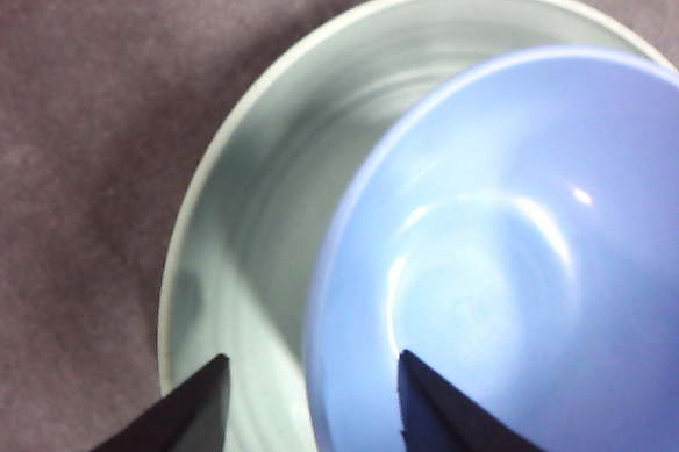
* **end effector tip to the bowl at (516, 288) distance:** 8 cm.
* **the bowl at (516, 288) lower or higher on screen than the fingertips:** Higher.
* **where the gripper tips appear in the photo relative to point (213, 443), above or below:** Above.
